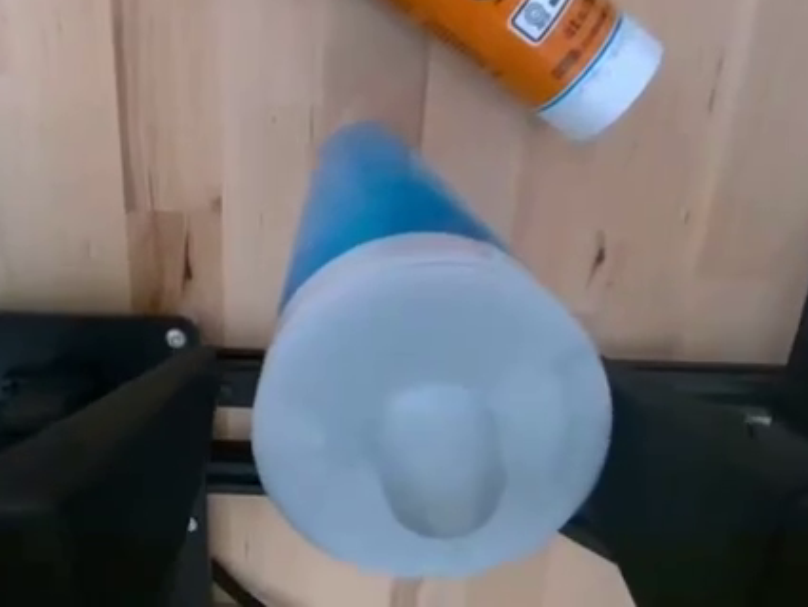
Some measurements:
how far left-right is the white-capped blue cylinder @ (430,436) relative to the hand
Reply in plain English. Just about 0.3 centimeters right.
